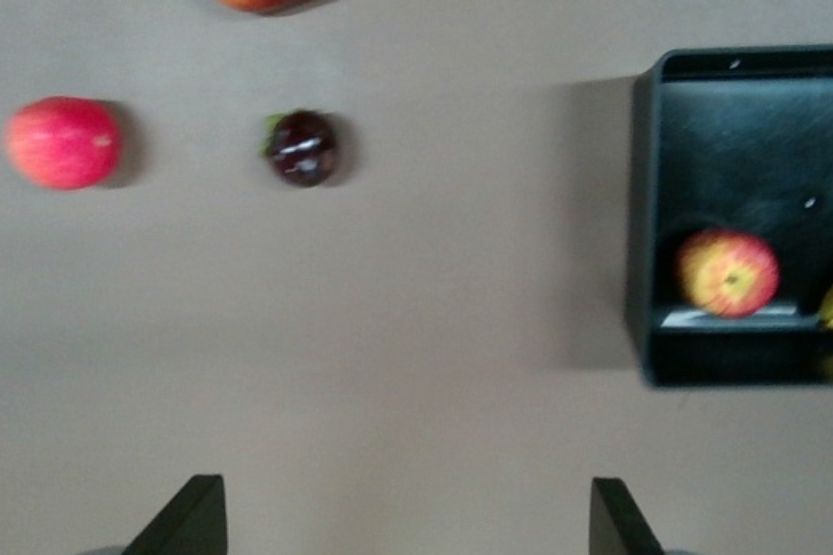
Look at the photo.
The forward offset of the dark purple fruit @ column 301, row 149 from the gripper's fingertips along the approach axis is 33.2 cm.
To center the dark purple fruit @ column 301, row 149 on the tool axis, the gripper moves 10.4 cm to the left and 13.2 cm up.
